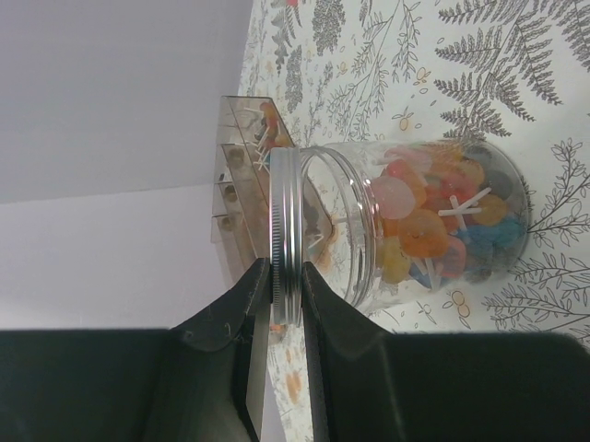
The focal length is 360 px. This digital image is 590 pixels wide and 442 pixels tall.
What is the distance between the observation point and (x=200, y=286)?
2.549 feet

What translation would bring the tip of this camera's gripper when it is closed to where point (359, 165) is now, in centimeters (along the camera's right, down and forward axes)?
(3.4, -4.5, 1.4)

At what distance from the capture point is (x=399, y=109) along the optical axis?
9.84 inches

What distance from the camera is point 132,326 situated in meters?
0.70

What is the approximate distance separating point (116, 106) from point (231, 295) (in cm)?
63.1

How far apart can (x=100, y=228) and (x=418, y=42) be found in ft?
2.47

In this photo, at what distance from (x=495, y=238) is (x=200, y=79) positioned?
57.7cm

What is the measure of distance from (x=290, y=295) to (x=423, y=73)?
0.17 metres

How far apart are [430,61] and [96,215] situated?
775mm

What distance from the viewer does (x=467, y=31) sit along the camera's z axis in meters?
0.19

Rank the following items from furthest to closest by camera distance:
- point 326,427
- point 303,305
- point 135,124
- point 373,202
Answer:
point 135,124 → point 373,202 → point 303,305 → point 326,427

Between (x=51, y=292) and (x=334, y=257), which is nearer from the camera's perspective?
(x=334, y=257)

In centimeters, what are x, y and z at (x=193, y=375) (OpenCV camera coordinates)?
(-1.1, 1.8, 4.4)

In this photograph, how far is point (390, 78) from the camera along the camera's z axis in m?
0.25

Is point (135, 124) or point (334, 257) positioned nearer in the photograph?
point (334, 257)

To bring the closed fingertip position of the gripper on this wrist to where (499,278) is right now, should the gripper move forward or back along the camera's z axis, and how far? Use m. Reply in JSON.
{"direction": "forward", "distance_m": 0.044}

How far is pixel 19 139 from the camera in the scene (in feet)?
2.04

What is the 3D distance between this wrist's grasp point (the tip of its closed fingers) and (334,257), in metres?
0.03

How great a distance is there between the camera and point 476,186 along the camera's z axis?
16.8 cm

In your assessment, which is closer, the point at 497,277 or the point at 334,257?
the point at 334,257

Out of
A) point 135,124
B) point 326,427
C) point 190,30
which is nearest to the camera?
point 326,427

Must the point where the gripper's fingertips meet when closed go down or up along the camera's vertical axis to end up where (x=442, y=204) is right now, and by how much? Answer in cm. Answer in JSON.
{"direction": "up", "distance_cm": 2.7}

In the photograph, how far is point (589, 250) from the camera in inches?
5.94

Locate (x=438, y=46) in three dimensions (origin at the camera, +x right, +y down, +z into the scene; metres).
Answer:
(0.089, -0.105, 0.211)

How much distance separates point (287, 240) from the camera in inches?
5.34

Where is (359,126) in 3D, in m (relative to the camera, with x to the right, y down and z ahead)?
(0.059, -0.081, 0.299)

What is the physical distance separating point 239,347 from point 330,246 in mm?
106
